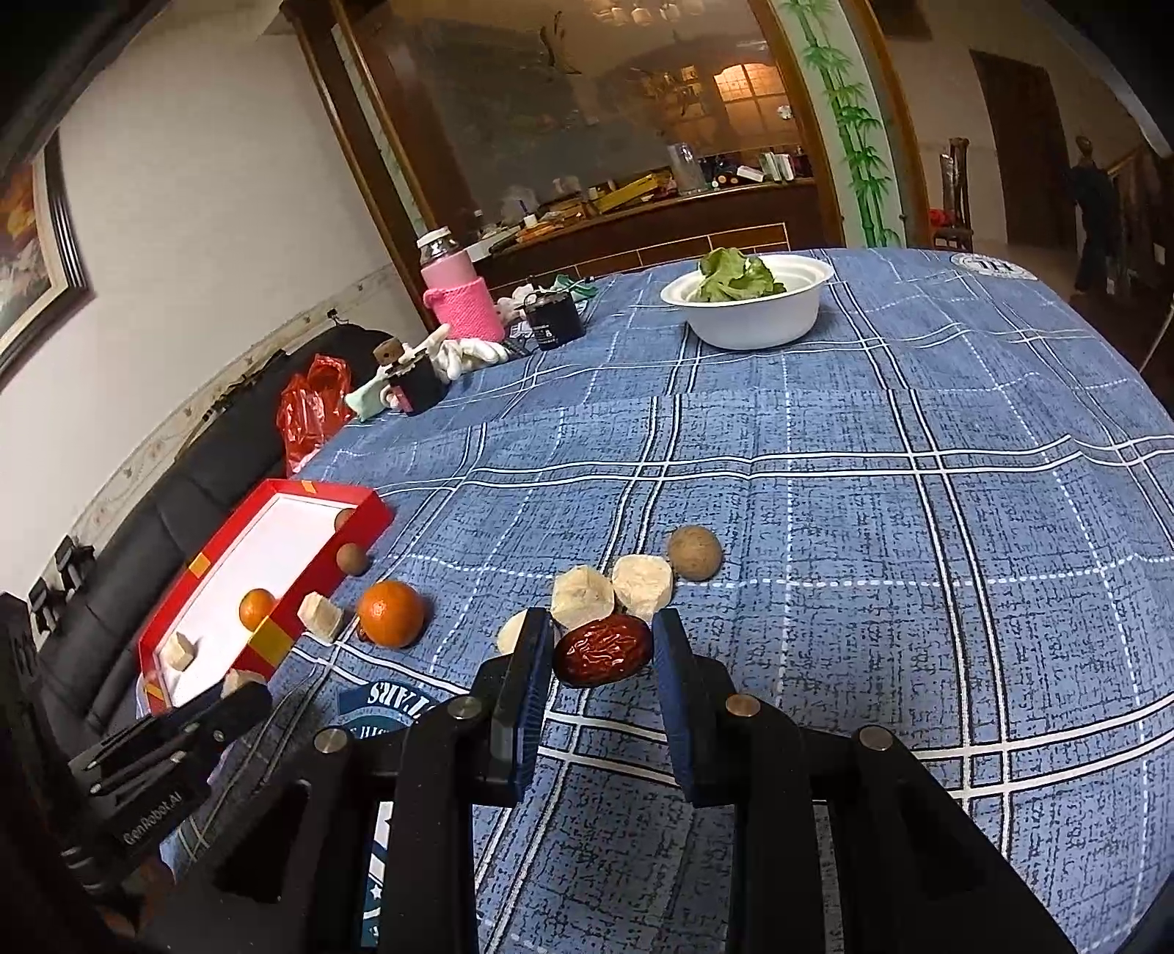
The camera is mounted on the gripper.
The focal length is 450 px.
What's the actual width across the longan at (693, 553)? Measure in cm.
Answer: 2.2 cm.
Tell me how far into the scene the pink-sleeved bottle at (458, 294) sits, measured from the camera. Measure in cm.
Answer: 51.5 cm.
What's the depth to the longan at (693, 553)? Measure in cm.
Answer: 17.8 cm.
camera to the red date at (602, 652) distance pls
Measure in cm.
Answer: 10.9 cm.
